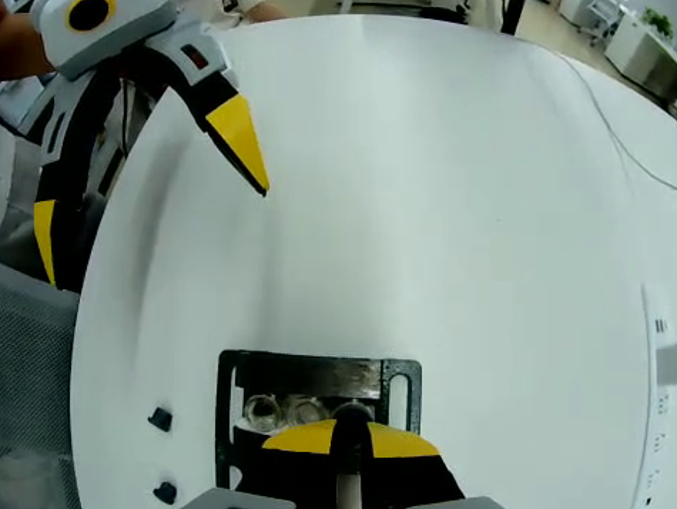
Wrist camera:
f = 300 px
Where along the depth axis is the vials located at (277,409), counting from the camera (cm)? around 13.6 cm
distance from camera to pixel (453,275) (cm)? around 20.8 cm
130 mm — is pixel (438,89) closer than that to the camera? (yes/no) no
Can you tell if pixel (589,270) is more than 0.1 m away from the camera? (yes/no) yes
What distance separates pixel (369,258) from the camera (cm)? around 21.6 cm
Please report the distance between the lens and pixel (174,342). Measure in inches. around 7.9 in
